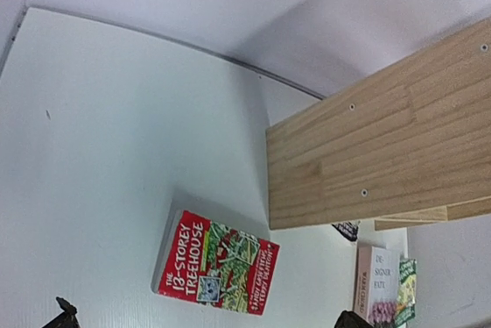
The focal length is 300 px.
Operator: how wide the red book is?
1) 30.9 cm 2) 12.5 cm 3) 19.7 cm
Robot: 2) 12.5 cm
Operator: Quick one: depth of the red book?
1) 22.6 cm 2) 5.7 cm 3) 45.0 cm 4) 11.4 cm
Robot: 3) 45.0 cm
